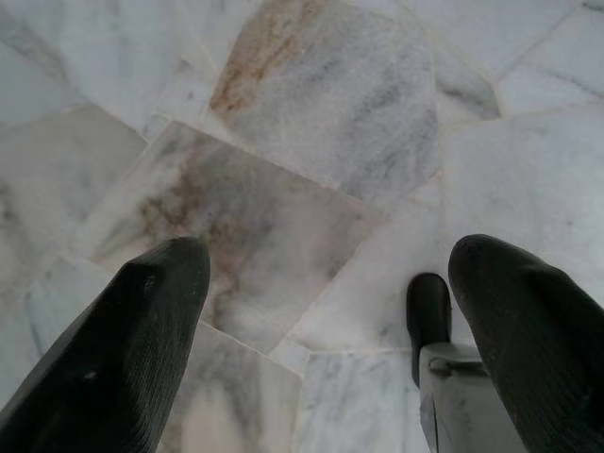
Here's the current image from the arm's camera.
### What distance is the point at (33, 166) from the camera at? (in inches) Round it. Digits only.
33

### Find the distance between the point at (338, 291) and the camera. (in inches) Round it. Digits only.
27

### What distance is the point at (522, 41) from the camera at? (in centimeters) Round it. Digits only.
66

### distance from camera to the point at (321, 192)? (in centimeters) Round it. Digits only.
69

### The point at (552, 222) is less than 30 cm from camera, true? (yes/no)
No.

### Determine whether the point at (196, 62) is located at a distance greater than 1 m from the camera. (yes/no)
No.

